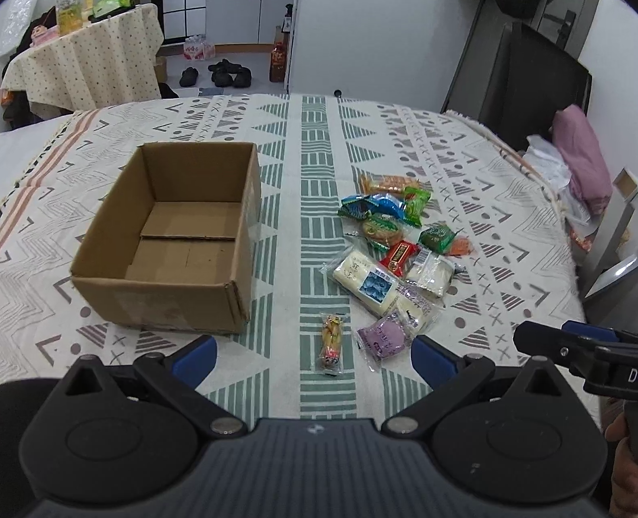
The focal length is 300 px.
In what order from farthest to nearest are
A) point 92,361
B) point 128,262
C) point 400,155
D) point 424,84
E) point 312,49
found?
point 424,84 → point 312,49 → point 400,155 → point 128,262 → point 92,361

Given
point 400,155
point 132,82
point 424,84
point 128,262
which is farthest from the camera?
point 424,84

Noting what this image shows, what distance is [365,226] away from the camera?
0.370 metres

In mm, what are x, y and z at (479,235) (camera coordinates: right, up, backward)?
(248, 38, -419)

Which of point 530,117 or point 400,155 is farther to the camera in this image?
point 530,117

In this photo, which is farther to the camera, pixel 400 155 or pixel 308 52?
pixel 308 52

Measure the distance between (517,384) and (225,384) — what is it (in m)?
0.245

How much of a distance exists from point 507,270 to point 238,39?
273.1cm

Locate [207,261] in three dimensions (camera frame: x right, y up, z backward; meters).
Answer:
(-0.125, -0.002, -0.321)

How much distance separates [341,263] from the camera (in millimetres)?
320

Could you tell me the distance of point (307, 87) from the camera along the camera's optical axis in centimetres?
146.1

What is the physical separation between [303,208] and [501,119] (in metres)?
0.618

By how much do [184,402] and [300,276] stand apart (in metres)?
0.268

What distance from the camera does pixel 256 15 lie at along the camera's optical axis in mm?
1855

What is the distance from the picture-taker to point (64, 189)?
0.381 m

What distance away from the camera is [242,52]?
82.20 inches

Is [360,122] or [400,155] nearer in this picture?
[400,155]

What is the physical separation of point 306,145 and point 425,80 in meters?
1.351

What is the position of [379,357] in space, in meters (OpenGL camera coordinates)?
(0.059, -0.095, -0.275)

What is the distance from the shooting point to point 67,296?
0.877ft

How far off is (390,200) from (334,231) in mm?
90

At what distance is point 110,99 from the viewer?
0.666 m

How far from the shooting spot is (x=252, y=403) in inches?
9.56
